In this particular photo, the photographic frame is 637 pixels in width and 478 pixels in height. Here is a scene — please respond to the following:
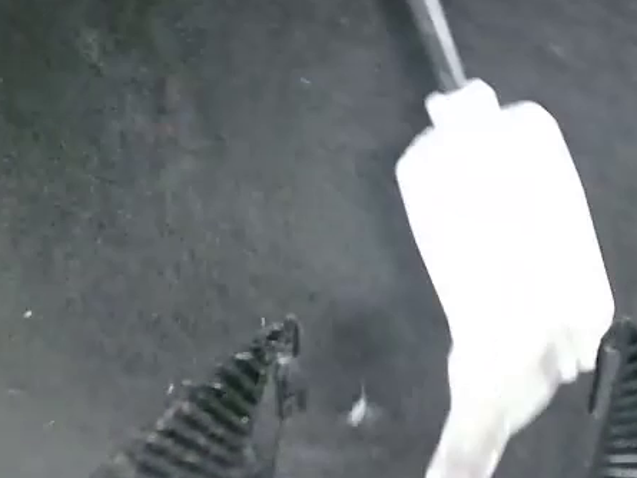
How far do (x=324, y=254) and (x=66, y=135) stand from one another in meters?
0.06

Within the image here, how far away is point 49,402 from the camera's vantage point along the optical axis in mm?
185

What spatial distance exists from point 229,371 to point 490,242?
0.06 m

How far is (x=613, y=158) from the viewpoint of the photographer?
0.431 ft

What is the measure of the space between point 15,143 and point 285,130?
0.06 meters

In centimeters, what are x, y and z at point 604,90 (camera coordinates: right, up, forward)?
(5.6, 2.9, 12.6)

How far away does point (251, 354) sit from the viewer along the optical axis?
11.4 cm

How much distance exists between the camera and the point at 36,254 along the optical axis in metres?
0.16

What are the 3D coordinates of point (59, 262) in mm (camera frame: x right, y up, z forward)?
(-63, -6, 162)

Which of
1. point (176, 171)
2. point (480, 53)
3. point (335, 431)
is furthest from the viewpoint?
point (335, 431)

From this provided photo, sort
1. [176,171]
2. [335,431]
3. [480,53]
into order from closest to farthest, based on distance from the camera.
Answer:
[480,53] → [176,171] → [335,431]

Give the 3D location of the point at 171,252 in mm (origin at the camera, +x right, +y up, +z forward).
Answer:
(-35, -3, 157)

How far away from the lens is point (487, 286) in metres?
0.13

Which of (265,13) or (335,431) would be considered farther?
(335,431)

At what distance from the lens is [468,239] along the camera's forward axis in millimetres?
128

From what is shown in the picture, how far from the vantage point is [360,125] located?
0.446 ft

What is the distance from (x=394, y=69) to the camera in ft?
0.42

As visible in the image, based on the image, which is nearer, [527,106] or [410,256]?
[527,106]

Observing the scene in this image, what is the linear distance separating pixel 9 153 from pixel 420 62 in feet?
0.30

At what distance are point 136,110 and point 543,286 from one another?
3.65 inches

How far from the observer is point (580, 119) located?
12.9cm

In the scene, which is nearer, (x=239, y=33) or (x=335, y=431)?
(x=239, y=33)

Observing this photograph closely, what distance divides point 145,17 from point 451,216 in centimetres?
7.2
